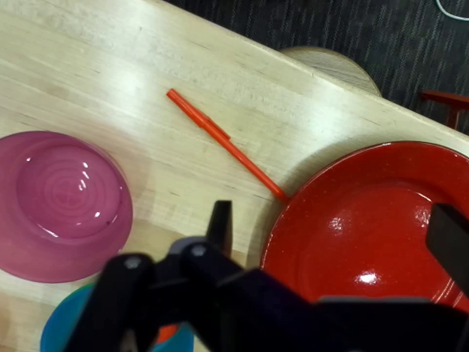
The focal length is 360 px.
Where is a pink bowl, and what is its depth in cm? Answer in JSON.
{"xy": [47, 203], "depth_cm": 30.4}
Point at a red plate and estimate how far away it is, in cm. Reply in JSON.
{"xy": [346, 250], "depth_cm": 35.5}
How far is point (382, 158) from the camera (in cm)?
31.4
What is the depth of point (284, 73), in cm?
30.8
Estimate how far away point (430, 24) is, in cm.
126.8
